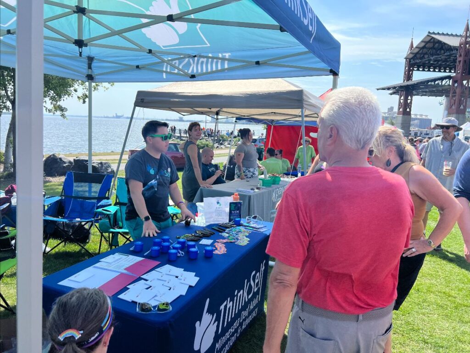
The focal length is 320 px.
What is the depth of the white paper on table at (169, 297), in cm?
162.6
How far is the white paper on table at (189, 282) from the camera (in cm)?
178.8
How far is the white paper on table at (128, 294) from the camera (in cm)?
162.2
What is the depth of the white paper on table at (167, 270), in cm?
190.2
